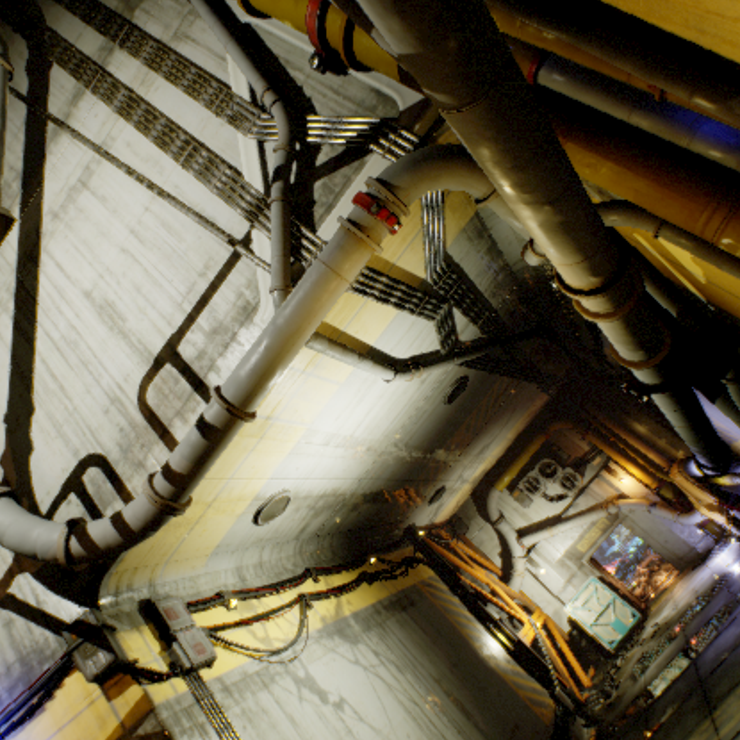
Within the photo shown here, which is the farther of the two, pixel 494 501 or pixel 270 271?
pixel 494 501

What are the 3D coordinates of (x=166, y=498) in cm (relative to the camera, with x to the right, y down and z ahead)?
(-250, 156, 688)

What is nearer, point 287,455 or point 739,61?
point 739,61

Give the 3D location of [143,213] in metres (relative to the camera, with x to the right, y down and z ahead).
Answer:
(-3.57, -2.47, 8.68)

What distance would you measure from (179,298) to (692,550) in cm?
1974

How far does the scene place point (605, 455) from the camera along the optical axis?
22.2 metres

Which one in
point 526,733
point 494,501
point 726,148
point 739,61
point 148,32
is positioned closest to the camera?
point 739,61

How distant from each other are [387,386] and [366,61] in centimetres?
575

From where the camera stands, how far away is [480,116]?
3320mm

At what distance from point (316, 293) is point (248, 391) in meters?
1.41

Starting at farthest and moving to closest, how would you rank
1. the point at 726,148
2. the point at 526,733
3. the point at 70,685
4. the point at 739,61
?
the point at 526,733 → the point at 70,685 → the point at 726,148 → the point at 739,61

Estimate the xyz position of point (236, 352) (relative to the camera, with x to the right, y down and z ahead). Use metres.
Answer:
(-1.80, -0.24, 7.49)

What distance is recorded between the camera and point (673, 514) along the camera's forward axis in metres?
20.0

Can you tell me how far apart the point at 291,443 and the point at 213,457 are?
2642 mm

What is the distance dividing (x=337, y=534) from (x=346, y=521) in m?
0.41

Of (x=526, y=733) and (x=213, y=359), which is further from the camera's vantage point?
(x=526, y=733)

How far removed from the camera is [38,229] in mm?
9713

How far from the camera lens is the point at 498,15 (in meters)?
4.68

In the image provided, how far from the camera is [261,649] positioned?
9227mm

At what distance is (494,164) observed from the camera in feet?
12.2

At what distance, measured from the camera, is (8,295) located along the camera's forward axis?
9744 mm

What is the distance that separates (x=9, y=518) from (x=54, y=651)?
1.90 metres

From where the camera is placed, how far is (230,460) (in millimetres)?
8413
